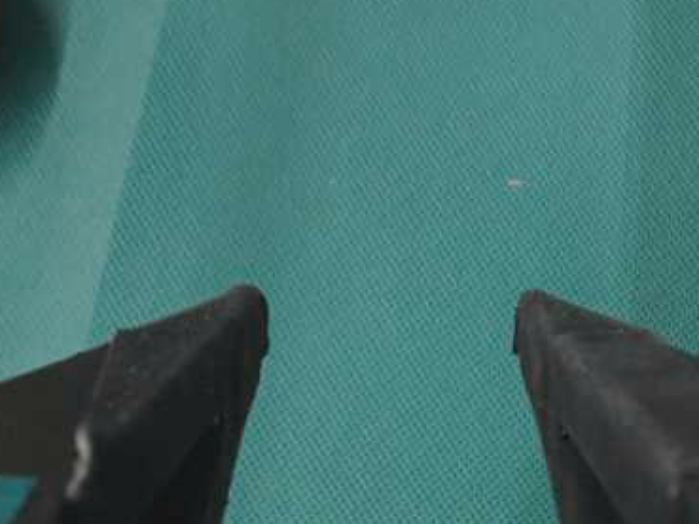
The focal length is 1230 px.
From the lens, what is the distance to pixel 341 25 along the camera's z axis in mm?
264

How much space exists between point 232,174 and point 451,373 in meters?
0.061

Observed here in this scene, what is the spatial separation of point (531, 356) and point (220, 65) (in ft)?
0.449

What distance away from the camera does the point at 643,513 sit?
101 millimetres

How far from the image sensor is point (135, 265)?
252 millimetres

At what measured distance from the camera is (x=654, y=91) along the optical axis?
10.50 inches

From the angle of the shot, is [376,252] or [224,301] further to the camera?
[376,252]

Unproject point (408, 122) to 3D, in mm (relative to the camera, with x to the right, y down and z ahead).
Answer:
(12, -30, 262)

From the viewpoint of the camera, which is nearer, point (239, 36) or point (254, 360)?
point (254, 360)

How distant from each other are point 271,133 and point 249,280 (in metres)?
0.032

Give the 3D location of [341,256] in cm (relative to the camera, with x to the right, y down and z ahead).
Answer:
(-0.2, -0.1, 25.6)

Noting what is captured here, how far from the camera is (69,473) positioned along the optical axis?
8.9 centimetres

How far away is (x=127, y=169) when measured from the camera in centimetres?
25.5

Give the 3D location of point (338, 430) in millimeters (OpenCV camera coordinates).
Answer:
(-2, 34, 250)

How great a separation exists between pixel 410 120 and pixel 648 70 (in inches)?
2.14

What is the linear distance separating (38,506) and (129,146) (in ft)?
0.586

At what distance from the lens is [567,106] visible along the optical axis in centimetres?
26.5

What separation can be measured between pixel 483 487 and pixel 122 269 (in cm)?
8.6

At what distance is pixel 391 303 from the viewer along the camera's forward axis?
25.5 cm

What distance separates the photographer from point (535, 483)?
251mm

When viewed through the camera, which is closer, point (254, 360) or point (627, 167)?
point (254, 360)
